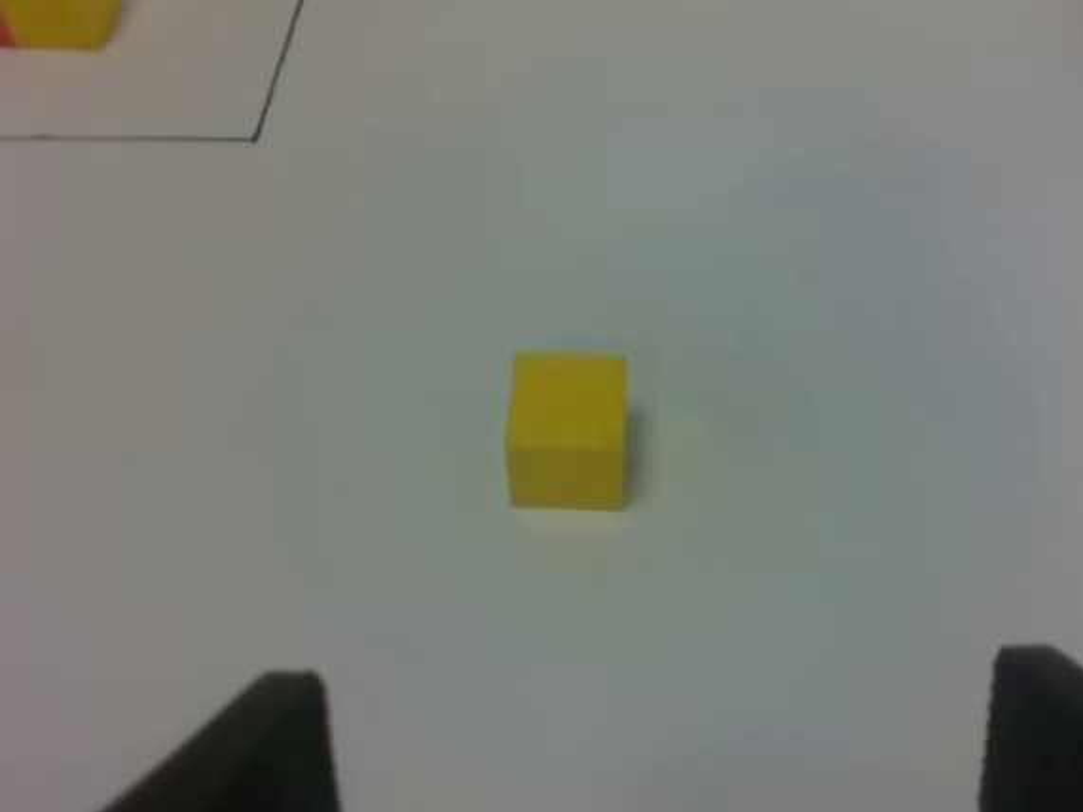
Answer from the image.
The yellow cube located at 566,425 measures 1.5 inches across.
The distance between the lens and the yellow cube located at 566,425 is 15.1 inches.
